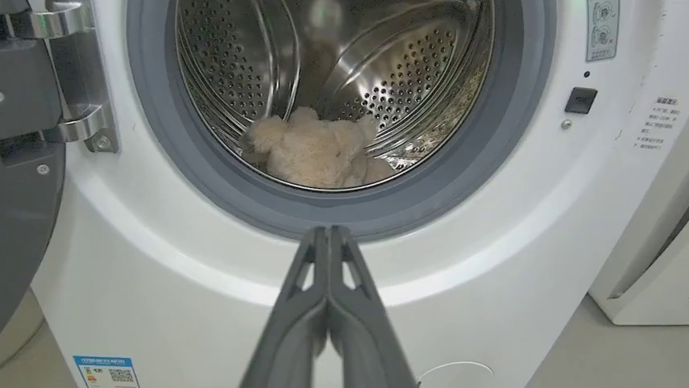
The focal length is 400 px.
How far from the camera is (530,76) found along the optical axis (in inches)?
13.36

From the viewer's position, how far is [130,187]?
36.6cm

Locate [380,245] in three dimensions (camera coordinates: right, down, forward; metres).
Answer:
(0.038, 0.056, 0.426)

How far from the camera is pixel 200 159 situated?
0.36m

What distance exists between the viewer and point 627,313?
77.0 cm

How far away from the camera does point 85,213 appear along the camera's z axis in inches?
13.90

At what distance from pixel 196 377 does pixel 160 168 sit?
289mm

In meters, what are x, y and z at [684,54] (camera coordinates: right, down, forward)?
(0.275, -0.113, 0.321)

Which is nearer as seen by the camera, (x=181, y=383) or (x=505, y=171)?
(x=505, y=171)

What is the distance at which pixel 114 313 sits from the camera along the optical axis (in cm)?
42.0

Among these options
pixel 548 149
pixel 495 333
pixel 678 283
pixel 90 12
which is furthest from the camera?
pixel 678 283

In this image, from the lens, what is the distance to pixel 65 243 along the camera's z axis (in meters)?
0.37

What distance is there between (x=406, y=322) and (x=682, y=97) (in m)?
0.34

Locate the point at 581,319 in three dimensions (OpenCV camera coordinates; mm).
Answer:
(485, 257, 802)

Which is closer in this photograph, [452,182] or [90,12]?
[90,12]

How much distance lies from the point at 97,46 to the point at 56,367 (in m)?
0.54

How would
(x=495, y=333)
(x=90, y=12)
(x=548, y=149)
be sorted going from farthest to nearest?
(x=495, y=333) → (x=548, y=149) → (x=90, y=12)

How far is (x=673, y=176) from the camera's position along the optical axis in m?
0.68

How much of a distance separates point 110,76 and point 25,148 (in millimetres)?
84

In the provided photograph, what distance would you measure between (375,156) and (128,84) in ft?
1.14

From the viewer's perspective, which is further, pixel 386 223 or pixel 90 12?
pixel 386 223

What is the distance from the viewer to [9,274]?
0.942 feet

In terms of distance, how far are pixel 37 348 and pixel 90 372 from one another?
225 mm
